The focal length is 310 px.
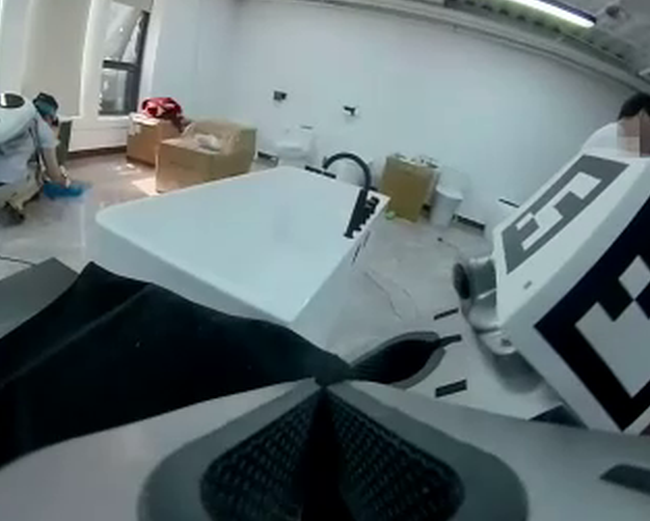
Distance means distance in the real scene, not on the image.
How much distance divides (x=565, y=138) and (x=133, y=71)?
5.83 metres

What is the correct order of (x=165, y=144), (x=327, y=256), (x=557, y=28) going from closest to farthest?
(x=327, y=256) < (x=165, y=144) < (x=557, y=28)

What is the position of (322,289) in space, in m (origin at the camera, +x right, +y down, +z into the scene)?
(-0.006, 0.083, 0.894)

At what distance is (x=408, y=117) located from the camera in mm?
3958

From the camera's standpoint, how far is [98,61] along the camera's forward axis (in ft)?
8.72

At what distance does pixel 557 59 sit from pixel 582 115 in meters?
0.81

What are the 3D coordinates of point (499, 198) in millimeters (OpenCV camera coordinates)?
(2421, -833, 3965)

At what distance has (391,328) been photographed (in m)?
1.82

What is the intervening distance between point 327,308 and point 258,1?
5052 mm

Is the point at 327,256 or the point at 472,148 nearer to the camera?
the point at 327,256

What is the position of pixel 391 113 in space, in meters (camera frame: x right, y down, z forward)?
(0.928, -2.032, 3.999)

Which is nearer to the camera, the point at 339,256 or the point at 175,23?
the point at 339,256

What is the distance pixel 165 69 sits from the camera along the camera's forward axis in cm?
346.2

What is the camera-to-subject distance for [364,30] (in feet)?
11.95

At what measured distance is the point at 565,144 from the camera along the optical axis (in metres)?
3.41

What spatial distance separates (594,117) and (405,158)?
2700 millimetres

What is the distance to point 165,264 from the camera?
2.550ft

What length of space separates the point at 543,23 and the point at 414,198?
9.735ft

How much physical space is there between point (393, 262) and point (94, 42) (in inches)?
154.67

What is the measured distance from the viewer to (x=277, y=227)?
1137mm

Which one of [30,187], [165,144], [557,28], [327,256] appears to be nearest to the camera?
[327,256]

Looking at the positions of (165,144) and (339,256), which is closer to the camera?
(339,256)

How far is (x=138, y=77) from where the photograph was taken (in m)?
3.40
